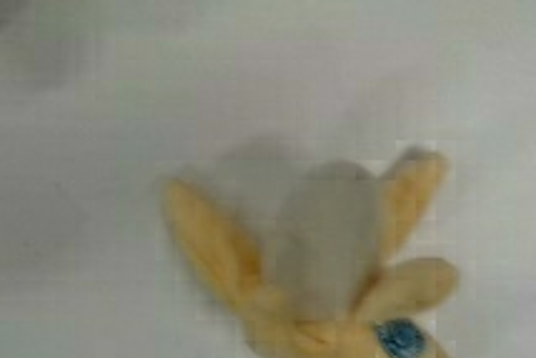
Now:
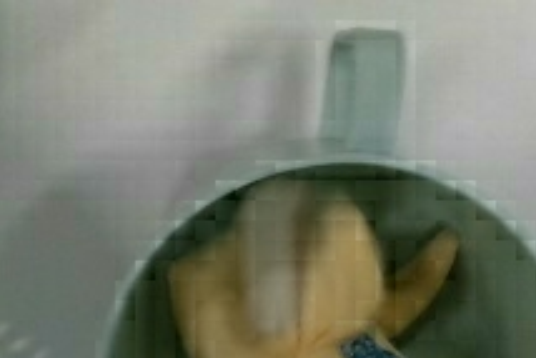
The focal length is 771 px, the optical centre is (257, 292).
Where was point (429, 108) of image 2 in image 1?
out of view
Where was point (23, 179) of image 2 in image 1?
out of view
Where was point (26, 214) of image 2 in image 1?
out of view
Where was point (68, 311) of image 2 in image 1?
out of view
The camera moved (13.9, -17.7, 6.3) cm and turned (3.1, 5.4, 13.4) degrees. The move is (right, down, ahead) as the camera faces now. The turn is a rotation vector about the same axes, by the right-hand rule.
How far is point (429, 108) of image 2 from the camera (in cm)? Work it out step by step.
Same point in image 1: out of view, so can't triangulate
Depth ≈ 25.7 cm
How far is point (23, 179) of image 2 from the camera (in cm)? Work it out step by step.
Same point in image 1: out of view, so can't triangulate
Depth ≈ 26.4 cm
